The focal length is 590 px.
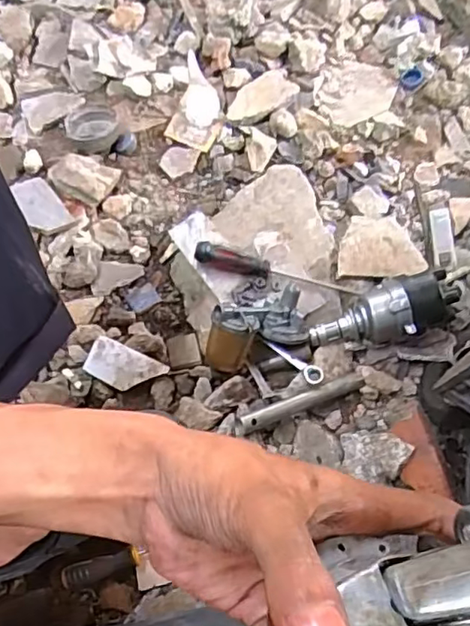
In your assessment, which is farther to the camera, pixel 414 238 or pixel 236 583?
pixel 414 238

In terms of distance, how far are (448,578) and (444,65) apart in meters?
0.98

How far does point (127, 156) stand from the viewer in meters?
0.91

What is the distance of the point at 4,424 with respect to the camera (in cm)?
27.2

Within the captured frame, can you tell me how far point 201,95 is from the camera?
970 millimetres

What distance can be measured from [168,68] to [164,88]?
45mm

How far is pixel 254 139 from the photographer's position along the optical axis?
0.93 m

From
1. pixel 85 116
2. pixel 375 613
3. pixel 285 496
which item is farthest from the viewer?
pixel 85 116

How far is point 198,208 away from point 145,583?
20.14 inches

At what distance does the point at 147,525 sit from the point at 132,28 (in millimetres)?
941

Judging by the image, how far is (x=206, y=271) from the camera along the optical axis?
790 mm

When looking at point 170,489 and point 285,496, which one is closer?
point 285,496

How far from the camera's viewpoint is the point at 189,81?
983 mm

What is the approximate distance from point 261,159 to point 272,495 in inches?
30.70

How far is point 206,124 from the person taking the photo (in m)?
0.95

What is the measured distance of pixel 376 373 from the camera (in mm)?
745

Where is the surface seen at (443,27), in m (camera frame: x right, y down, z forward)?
(0.326, -0.434, 1.036)

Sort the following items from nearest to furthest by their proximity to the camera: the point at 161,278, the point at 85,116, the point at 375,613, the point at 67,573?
the point at 375,613 → the point at 67,573 → the point at 161,278 → the point at 85,116

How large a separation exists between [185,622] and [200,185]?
1.980 feet

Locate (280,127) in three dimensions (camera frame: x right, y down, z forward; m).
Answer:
(0.066, -0.263, 0.939)

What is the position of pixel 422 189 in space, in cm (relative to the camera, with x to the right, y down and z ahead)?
(27.2, -17.0, 91.3)

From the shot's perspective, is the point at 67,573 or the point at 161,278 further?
the point at 161,278

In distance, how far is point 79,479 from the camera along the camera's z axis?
248mm
